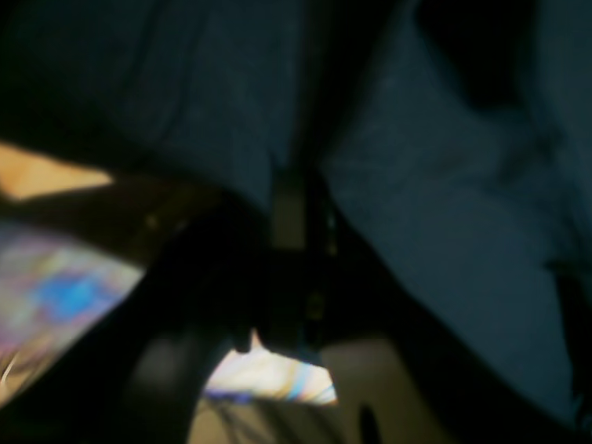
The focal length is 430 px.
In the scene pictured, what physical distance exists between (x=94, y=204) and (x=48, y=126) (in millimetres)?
20

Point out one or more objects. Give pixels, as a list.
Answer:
- dark cloth [477,173]

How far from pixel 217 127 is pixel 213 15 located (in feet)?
0.08

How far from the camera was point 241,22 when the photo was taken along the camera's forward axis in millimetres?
101

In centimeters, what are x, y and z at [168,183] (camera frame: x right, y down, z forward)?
(-3.2, -1.0, 10.5)

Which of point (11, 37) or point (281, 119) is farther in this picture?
point (281, 119)

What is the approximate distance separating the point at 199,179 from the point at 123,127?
0.069 ft

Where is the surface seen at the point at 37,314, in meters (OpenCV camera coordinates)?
(-0.069, 0.024, 0.110)

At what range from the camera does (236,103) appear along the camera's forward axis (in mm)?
105

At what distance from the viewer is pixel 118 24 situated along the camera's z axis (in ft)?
0.28

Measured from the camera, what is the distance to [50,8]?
0.264 feet

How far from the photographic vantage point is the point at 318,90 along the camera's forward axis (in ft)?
0.39

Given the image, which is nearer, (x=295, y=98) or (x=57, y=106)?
(x=57, y=106)

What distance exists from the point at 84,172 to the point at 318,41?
0.07m

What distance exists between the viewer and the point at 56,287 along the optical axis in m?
0.11

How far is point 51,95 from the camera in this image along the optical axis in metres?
0.09

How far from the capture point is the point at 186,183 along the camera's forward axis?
10.6 centimetres
